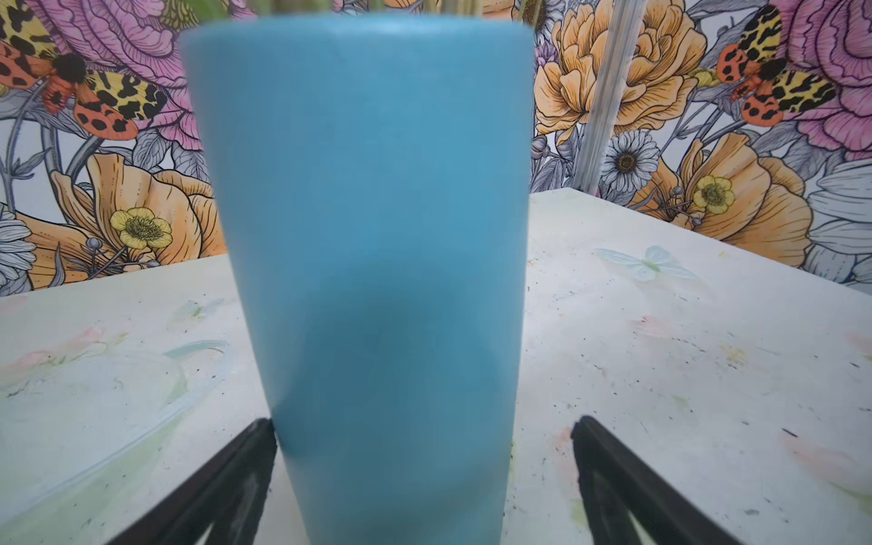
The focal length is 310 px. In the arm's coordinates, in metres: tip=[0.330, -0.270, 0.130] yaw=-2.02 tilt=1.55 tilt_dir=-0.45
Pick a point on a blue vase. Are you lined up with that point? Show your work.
Blue vase: at (364, 120)
Going straight down, the gripper lands at: (422, 439)
Offset right in the picture ≈ -0.010 m
Offset up in the picture ≈ -0.008 m (measured in the arm's xy plane; from this camera angle, the point appears above the landing spot)
Picture right, in the arm's axes = (cos(yaw), sin(yaw)) = (cos(-2.02), sin(-2.02)) = (-0.434, -0.901)
Picture up, in the arm's axes = (-sin(yaw), cos(yaw)) = (0.901, -0.434)
Move = offset right × picture right + offset up × picture up = -0.010 × (-0.434, -0.901) + (-0.008) × (0.901, -0.434) = (-0.003, 0.012) m
Goal = tip + move = (0.330, -0.270) + (-0.003, 0.012) = (0.327, -0.258) m
Length of the move = √((-0.003)² + 0.012²) = 0.012 m
Lined up (within 0.02 m)? 0.012 < 0.02, so yes
